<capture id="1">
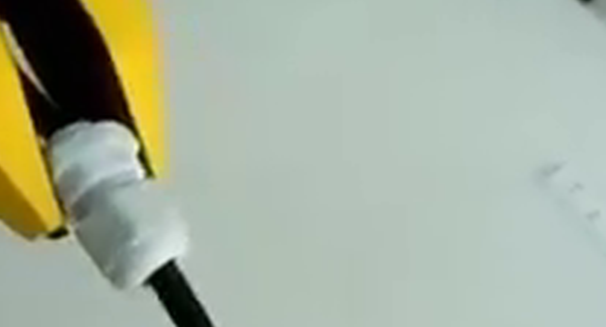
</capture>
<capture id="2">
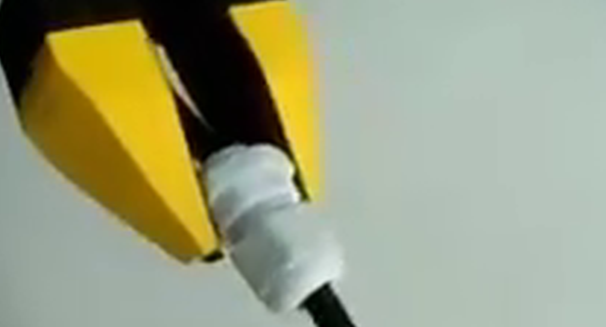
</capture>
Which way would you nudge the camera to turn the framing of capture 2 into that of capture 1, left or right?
Right

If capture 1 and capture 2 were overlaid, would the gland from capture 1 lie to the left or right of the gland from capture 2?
Left

